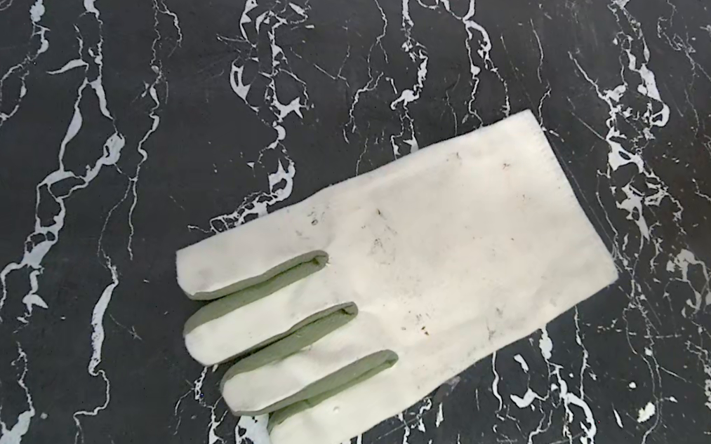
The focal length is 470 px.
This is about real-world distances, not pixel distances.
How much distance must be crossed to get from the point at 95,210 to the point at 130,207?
1.9 cm

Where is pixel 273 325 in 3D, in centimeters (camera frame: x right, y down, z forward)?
(-4.5, 5.6, 28.0)

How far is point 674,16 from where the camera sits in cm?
36.8

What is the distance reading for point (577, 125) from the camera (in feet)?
1.096

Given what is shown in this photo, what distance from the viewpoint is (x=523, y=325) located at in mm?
284

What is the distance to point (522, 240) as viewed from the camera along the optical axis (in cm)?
29.9

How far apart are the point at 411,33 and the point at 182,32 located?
0.525ft

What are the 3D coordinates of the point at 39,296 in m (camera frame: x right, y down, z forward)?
(-0.176, 0.041, 0.295)

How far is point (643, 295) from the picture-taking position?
294 mm

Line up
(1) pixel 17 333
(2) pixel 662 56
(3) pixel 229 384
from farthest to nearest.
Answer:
(2) pixel 662 56 → (1) pixel 17 333 → (3) pixel 229 384

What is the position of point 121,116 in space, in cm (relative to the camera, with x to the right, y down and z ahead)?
(-14.6, -6.2, 33.1)

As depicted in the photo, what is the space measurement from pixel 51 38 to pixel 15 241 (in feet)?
0.431

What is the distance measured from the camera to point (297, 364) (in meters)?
0.269

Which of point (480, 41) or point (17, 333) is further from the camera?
point (480, 41)

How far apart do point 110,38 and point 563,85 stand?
321mm

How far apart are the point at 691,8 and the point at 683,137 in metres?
0.120

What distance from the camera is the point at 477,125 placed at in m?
0.333

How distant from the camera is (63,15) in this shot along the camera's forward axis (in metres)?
0.353

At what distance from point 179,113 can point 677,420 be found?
1.222 ft

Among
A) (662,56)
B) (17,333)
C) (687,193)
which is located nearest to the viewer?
(17,333)

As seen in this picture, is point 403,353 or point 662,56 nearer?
point 403,353

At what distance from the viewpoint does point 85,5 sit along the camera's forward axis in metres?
0.356

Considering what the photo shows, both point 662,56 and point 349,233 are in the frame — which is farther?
point 662,56
